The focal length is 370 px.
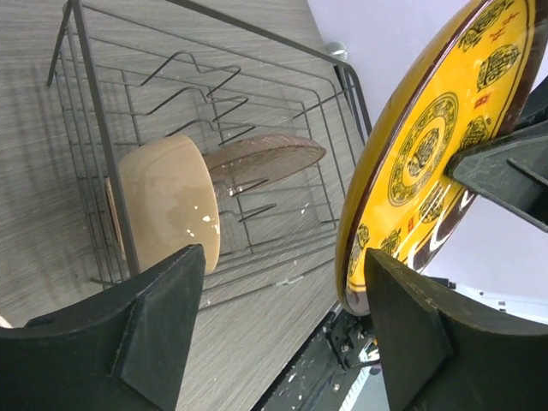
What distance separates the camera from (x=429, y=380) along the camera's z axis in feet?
0.254

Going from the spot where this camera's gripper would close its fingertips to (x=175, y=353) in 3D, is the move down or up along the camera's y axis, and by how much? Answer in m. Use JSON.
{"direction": "down", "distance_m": 0.026}

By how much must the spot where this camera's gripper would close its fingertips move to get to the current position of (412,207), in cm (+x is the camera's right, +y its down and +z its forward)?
(6.8, -1.8, 3.7)

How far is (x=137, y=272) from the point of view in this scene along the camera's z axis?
0.229 m

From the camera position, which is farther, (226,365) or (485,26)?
(226,365)

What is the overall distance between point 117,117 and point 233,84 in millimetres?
192

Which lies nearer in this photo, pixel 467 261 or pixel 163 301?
pixel 163 301

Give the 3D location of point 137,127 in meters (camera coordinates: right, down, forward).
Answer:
(-0.137, -0.079, 0.376)

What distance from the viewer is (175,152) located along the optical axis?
0.871 ft

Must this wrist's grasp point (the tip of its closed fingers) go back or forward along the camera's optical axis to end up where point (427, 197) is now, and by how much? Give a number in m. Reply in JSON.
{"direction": "forward", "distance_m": 0.043}

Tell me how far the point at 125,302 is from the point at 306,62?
665mm

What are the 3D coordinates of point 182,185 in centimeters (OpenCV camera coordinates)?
(-6.2, -1.4, 25.4)

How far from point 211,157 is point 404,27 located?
574 mm

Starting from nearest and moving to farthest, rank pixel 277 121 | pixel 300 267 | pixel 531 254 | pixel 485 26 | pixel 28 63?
pixel 485 26
pixel 28 63
pixel 300 267
pixel 277 121
pixel 531 254

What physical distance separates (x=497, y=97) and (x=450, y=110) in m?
0.039

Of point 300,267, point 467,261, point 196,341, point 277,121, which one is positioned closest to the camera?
point 196,341

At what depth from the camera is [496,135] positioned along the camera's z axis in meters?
0.201

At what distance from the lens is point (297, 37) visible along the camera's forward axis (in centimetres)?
67.5

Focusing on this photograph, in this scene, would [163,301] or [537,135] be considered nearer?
[163,301]

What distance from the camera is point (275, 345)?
0.453 m

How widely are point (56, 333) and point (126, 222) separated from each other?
184 millimetres

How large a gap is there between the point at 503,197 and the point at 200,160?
0.196 metres

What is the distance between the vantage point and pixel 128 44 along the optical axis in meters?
0.398

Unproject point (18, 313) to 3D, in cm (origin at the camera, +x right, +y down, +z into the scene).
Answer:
(-18.6, 7.9, 27.4)

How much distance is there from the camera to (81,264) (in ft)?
1.028

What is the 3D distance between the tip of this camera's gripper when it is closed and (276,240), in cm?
35.3

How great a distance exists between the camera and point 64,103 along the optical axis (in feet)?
1.098
